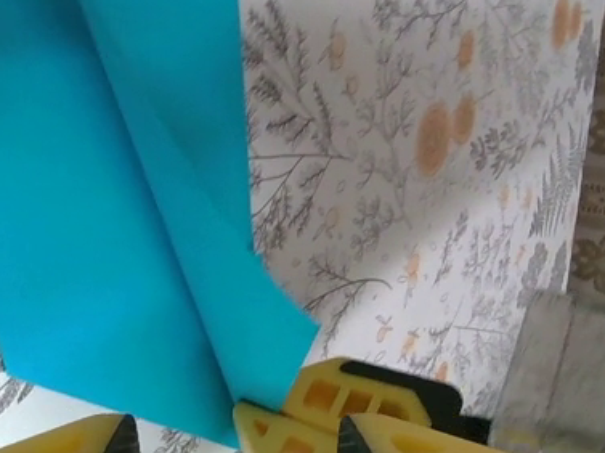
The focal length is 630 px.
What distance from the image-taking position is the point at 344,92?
10.02 inches

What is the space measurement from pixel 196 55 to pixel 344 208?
0.367ft

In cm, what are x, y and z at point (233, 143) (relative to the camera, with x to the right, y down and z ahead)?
(-2.3, -2.7, 20.2)

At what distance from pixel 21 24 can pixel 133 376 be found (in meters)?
0.10

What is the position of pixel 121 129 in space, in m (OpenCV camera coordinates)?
(-0.048, -0.026, 0.161)

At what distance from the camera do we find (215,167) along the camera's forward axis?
0.20m

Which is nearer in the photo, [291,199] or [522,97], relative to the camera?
[291,199]

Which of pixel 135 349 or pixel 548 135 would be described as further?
pixel 548 135

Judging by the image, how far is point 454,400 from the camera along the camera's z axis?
0.20 metres

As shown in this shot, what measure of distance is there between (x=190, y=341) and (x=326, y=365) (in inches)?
1.84

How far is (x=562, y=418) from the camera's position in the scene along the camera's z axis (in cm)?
12.7

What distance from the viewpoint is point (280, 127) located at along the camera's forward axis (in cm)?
22.4

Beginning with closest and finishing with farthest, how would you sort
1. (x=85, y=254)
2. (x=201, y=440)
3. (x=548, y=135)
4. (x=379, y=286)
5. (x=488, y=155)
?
(x=85, y=254) → (x=201, y=440) → (x=379, y=286) → (x=488, y=155) → (x=548, y=135)

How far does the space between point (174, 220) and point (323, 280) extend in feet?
0.37

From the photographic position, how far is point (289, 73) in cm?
22.3

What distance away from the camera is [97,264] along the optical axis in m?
0.16

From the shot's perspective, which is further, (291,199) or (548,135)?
(548,135)

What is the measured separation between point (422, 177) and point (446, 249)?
0.214 ft

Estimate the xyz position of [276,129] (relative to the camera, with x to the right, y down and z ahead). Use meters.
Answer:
(-0.009, -0.035, 0.223)

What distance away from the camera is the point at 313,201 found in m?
0.25

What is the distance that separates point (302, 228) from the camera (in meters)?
0.25

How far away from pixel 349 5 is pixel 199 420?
16.4cm

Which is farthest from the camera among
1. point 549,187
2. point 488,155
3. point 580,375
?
point 549,187
